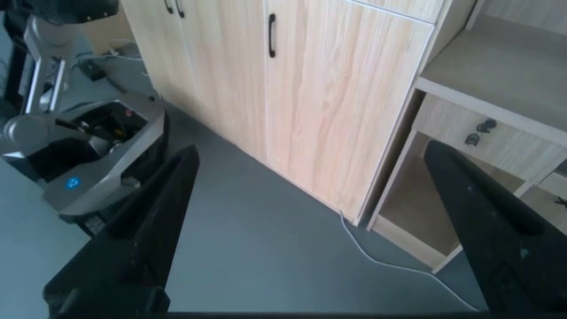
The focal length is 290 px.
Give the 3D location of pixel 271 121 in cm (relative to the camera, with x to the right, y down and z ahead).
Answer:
(-3.8, -15.2, 97.4)

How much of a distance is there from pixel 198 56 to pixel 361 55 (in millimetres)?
612

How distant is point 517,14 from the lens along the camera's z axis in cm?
75.5

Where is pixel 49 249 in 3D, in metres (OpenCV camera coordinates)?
(-0.795, 0.278, 0.987)

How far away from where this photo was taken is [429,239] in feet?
3.04

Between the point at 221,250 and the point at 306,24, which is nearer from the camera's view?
the point at 306,24

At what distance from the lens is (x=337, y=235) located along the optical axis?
1.04 m

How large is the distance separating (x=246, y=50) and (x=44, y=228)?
0.95 meters

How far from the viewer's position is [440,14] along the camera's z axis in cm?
52.2

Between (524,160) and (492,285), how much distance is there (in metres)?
0.66

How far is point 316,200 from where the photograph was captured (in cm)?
112.1

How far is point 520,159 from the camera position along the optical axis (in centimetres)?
58.8

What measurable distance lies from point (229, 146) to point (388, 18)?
0.85m

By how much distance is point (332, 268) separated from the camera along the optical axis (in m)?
0.97

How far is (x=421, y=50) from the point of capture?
57.2 centimetres

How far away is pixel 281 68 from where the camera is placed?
81.2cm

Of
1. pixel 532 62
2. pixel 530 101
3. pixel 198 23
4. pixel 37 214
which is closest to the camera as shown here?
pixel 530 101

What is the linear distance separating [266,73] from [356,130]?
1.041 feet

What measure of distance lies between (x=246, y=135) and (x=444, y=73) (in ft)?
2.30

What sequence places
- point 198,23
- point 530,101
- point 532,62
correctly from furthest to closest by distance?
point 198,23 > point 532,62 > point 530,101

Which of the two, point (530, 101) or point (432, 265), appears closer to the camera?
point (530, 101)

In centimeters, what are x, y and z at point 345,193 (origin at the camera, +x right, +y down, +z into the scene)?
(20.8, 8.7, 95.6)
